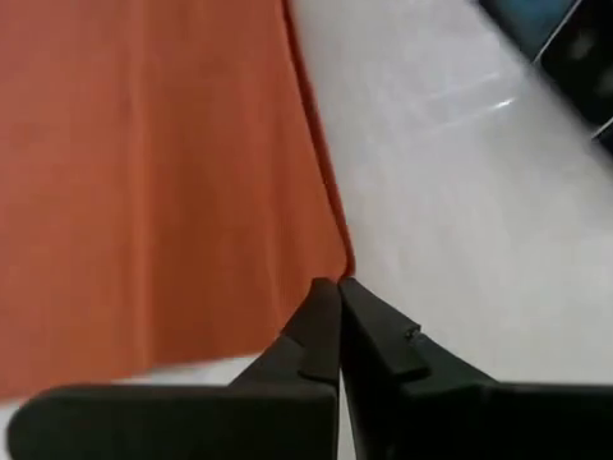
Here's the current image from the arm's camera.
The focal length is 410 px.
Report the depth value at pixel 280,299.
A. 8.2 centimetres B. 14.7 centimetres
B

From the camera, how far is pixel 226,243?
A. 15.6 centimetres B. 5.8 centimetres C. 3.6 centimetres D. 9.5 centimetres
A

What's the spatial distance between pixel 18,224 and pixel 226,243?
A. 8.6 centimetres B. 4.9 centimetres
A

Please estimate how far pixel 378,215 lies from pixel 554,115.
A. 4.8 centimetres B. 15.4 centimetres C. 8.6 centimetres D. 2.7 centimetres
C

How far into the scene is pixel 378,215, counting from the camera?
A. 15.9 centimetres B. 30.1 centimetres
A

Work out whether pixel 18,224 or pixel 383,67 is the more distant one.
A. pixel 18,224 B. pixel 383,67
B

